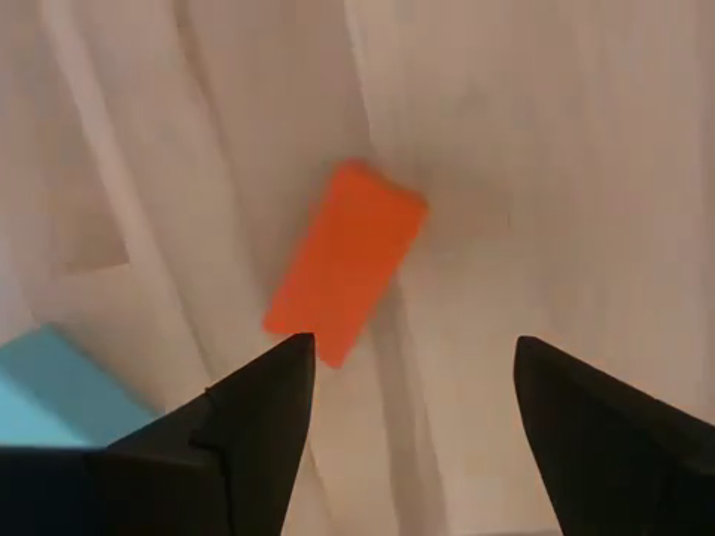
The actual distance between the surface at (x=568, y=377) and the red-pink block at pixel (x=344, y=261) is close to 84 millimetres.
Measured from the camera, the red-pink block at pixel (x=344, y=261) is 151 millimetres away.
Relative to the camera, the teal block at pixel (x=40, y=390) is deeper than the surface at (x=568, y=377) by 87 millimetres.
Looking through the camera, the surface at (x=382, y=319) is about 171 millimetres away.
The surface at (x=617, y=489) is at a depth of 66 millimetres.
